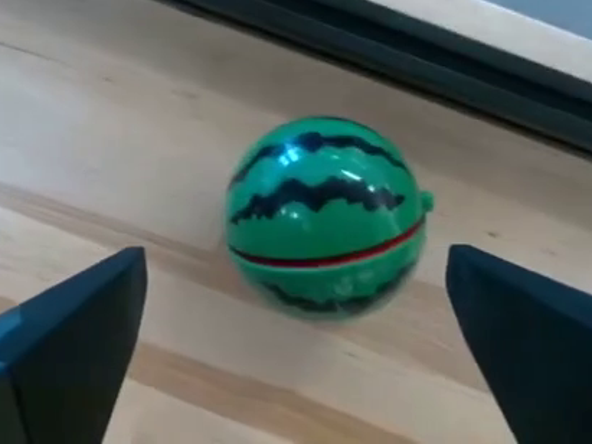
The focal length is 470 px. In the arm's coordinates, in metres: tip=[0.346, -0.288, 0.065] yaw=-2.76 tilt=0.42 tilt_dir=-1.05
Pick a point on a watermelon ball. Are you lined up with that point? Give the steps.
Watermelon ball: at (329, 215)
Going straight down, the gripper lands at: (300, 262)
Error right in the picture ≈ 0.007 m
Error up in the picture ≈ 0.012 m
Picture right, in the arm's axes = (cos(yaw), sin(yaw)) = (cos(-2.76), sin(-2.76)) = (-0.928, -0.372)
Picture up, in the arm's axes = (-sin(yaw), cos(yaw)) = (0.372, -0.928)
Move = error right × picture right + error up × picture up = 0.007 × (-0.928, -0.372) + 0.012 × (0.372, -0.928) = (-0.002, -0.014) m
Goal = tip + move = (0.346, -0.288) + (-0.002, -0.014) = (0.344, -0.302) m
Distance to move = √((-0.002)² + (-0.014)²) = 0.014 m
Lined up (within 0.02 m)? 0.014 < 0.02, so yes
